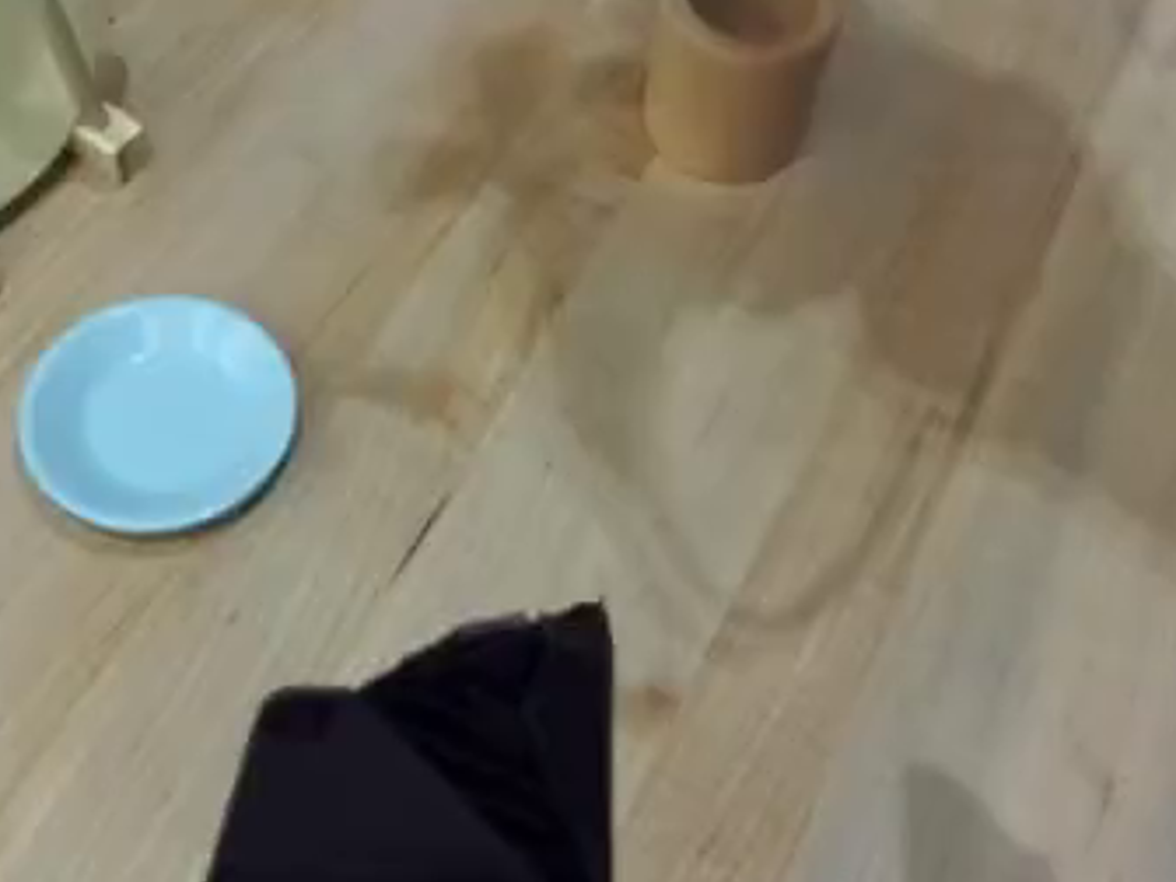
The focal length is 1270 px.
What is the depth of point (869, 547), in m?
0.385
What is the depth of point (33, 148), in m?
0.395
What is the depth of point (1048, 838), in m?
0.353
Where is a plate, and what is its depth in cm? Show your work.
Location: (162, 397)
Opposite edges: (19, 416), (295, 416)
Size in the image = 295 - 19 = 276 px
Actual size ≈ 7.7 cm
Distance = focal length * actual size / size in the image = 1270 * 7.7 / 276 = 35.4 cm
